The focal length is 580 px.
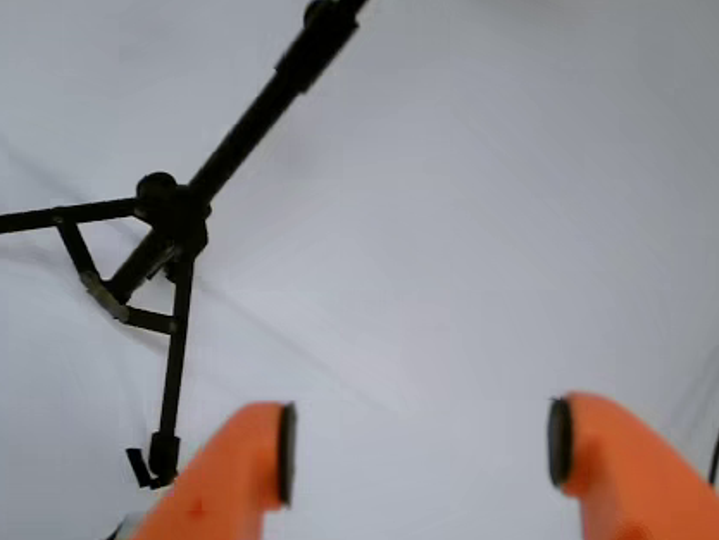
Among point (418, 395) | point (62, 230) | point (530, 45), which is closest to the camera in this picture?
point (62, 230)

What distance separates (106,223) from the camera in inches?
15.40

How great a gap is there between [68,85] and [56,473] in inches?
9.41

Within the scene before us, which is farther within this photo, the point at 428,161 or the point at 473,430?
the point at 473,430

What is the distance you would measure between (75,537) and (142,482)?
0.142 feet

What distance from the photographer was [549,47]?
37.6cm

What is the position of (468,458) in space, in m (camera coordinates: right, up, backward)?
(0.094, -0.162, -0.506)

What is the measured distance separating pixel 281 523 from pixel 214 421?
7.3 cm

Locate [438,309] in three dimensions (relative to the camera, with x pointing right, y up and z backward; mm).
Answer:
(61, -31, -453)

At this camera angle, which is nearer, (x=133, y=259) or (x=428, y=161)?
(x=133, y=259)

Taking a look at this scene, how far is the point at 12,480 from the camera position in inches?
9.99

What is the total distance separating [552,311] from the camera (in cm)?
45.7

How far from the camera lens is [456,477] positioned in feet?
1.668

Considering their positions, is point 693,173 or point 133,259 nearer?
point 133,259

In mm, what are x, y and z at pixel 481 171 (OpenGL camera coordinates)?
(85, 68, -407)

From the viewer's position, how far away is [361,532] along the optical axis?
390 millimetres

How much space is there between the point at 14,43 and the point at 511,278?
0.367 metres

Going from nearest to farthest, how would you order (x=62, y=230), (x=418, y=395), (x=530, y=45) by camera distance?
(x=62, y=230) → (x=530, y=45) → (x=418, y=395)

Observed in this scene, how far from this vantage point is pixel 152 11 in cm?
35.8

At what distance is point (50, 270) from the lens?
1.142ft

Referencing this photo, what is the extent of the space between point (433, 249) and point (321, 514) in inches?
7.76

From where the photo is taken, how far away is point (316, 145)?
0.394m

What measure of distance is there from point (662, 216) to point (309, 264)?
259mm
